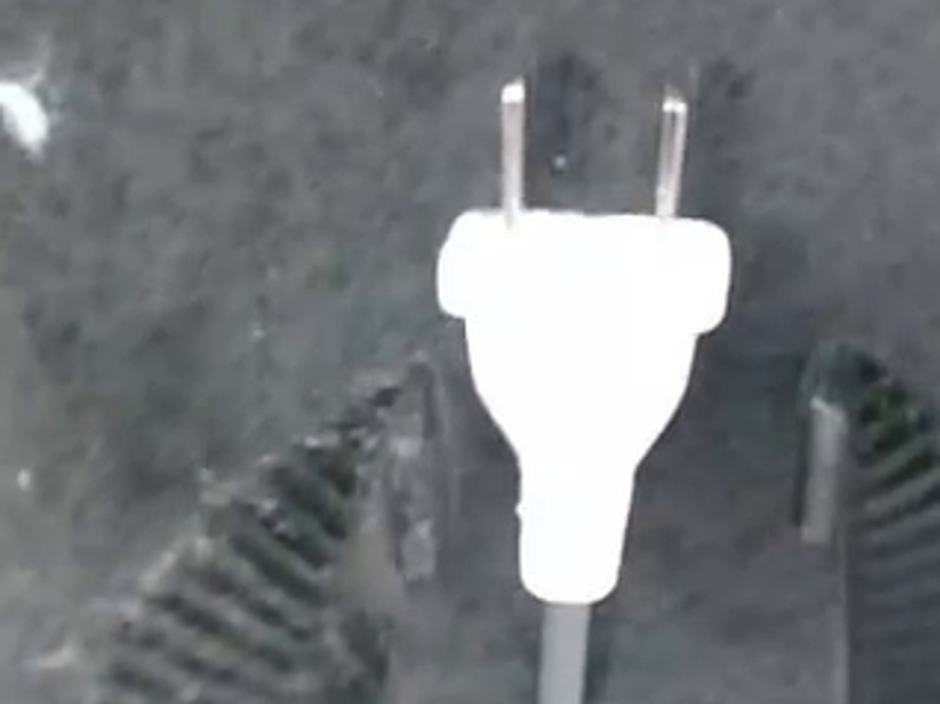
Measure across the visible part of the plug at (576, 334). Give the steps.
Actual size ≈ 2.3 cm
Edge pixels: (436, 280), (686, 376)
Size in pixels = √((686 − 436)² + (376 − 280)²) = 268 px
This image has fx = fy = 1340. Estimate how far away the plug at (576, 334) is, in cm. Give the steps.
Distance = focal length × actual size ÷ size in pixels = 1340 × 2.3 ÷ 268 = 11.5 cm
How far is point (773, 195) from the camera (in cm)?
11.7
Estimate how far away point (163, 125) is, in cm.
11.3
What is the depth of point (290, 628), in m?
0.092
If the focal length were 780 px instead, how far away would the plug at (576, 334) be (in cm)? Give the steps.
Distance = focal length × actual size ÷ size in pixels = 780 × 2.3 ÷ 268 = 6.7 cm
